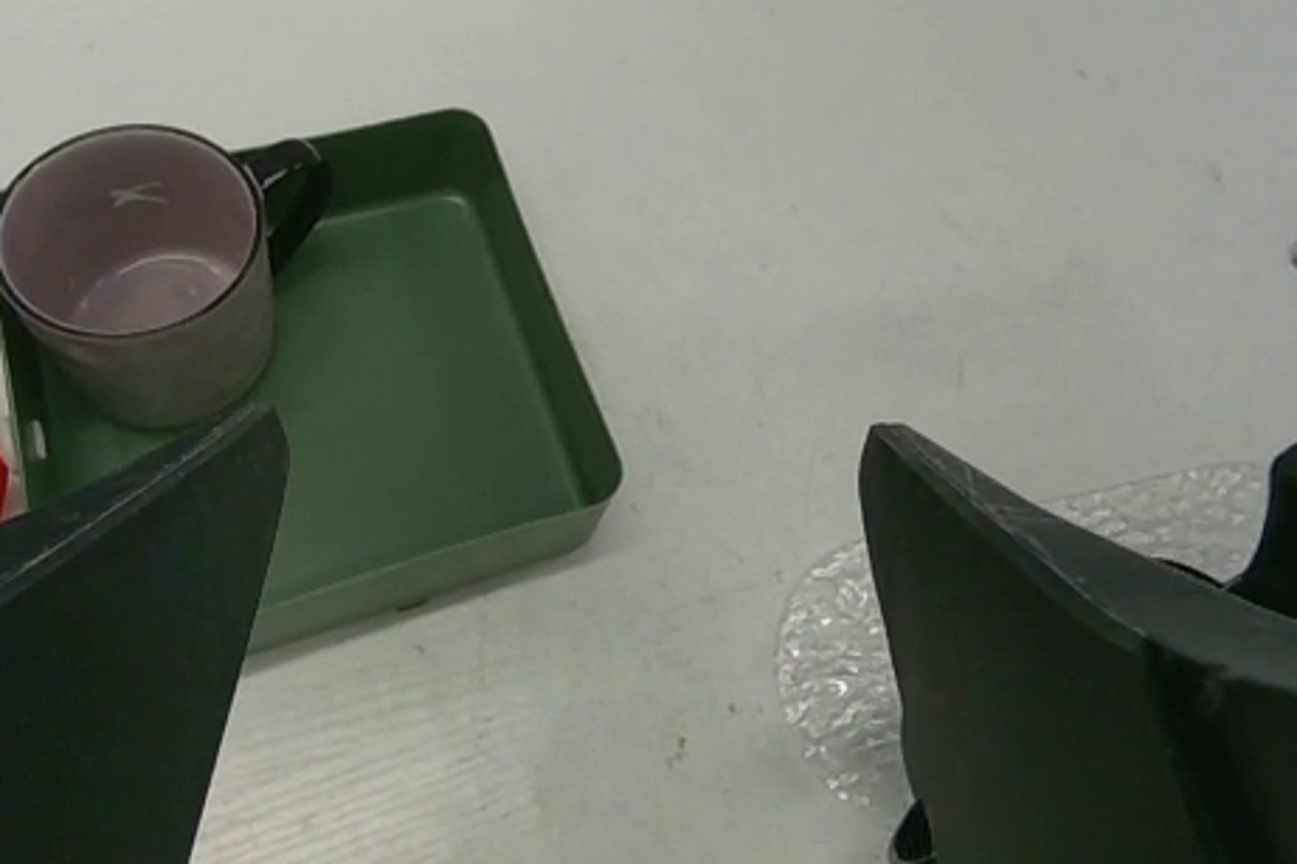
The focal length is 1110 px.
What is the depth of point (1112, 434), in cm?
50.7
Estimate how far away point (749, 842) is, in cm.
39.6
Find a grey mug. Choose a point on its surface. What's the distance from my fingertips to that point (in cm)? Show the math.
Where the fingertips would meet: pixel (567, 444), depth ≈ 14.9 cm
Grey mug: pixel (144, 240), depth ≈ 43.3 cm
Ahead = object depth - fingertip depth = 43.3 - 14.9 = 28.4 cm
Right of the fingertips ≈ -17.6 cm
Down from the fingertips ≈ -4.7 cm
Straight-line distance = sqrt(ahead^2 + right^2 + down^2) = sqrt(28.4^2 + (-17.6)^2 + (-4.7)^2) = 33.7 cm
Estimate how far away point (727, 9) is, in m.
0.602
